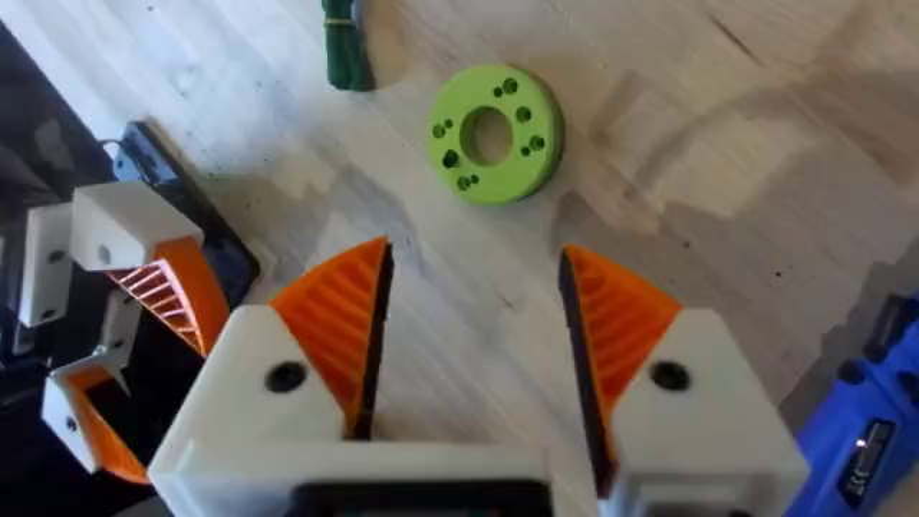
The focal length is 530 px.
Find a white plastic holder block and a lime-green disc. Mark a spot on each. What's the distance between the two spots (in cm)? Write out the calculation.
White plastic holder block: pixel (125, 220), depth: about 24.5 cm
Lime-green disc: pixel (486, 86), depth: about 32.5 cm
Offset in the image plane: about 19.2 cm
Depth offset = 32.5 - 24.5 = 8.0 cm
Straight-line distance = sqrt(offset in the image plane^2 + depth offset^2) = sqrt(19.2^2 + 8.0^2) = 20.8 cm
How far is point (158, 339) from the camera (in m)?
0.36
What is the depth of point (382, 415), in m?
0.46
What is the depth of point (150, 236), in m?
0.24
